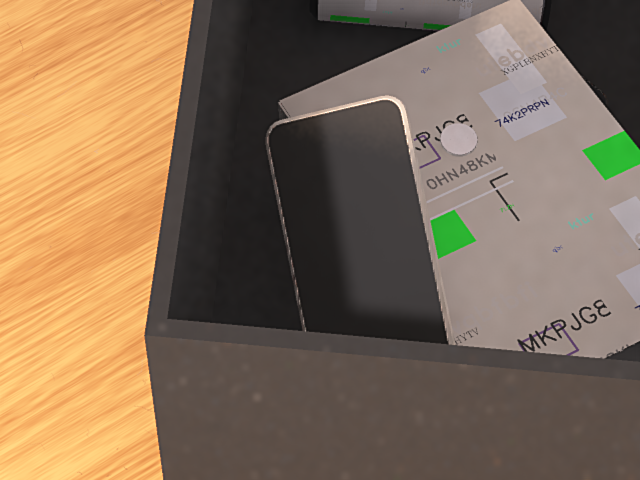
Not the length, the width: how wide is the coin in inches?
0.7 inches
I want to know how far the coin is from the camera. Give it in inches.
38.4 inches
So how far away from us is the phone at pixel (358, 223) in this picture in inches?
35.8 inches
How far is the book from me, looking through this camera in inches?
37.8 inches
